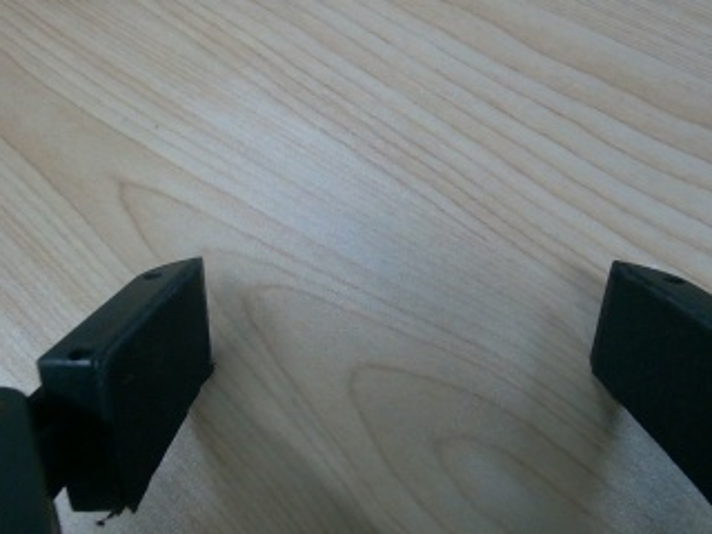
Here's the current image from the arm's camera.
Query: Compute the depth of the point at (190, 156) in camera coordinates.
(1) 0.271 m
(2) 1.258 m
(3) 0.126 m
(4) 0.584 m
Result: 3
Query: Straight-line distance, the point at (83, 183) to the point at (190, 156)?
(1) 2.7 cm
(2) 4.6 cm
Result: 1
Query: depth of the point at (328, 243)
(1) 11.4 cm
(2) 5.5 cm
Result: 1
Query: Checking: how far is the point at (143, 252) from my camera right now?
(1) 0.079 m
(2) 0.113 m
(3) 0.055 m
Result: 2
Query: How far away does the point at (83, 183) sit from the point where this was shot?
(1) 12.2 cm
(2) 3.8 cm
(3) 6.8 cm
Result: 1
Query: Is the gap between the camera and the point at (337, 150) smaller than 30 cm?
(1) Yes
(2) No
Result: 1
